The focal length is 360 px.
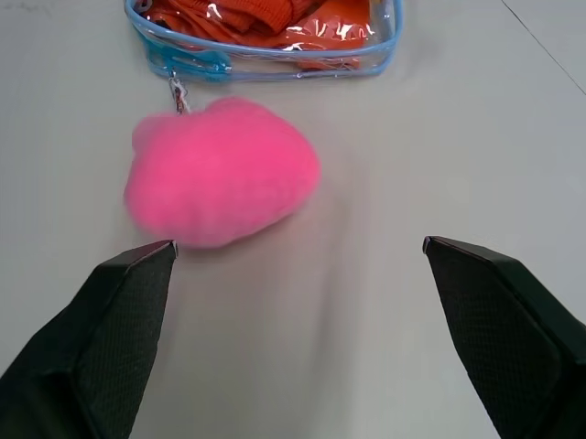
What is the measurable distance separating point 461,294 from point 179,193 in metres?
0.110

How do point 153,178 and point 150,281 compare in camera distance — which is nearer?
point 150,281

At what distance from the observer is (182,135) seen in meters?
0.154

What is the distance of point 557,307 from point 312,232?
0.480 feet

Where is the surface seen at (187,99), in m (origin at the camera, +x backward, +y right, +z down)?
(-0.243, -0.067, -0.081)

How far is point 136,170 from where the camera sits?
15.2cm

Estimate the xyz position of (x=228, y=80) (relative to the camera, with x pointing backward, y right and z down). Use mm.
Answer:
(-246, -39, -95)

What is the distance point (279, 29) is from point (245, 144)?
0.407 feet

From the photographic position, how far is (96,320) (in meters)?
0.061

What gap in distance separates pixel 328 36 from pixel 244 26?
58mm

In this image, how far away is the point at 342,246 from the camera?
0.662 ft

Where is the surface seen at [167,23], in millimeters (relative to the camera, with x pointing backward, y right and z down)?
(-235, -78, -128)

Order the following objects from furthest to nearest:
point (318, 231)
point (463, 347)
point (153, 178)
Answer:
point (318, 231) → point (153, 178) → point (463, 347)

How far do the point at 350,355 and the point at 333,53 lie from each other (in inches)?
7.19

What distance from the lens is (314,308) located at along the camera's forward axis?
187 mm

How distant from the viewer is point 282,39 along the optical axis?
243 mm

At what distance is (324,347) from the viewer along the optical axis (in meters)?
0.179

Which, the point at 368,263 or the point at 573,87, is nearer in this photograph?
the point at 368,263

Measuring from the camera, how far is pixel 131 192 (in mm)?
150

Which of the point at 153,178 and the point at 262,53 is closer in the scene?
the point at 153,178

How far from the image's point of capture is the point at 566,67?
0.901 feet

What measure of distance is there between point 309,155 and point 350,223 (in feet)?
0.166

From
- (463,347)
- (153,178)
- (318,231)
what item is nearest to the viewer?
(463,347)
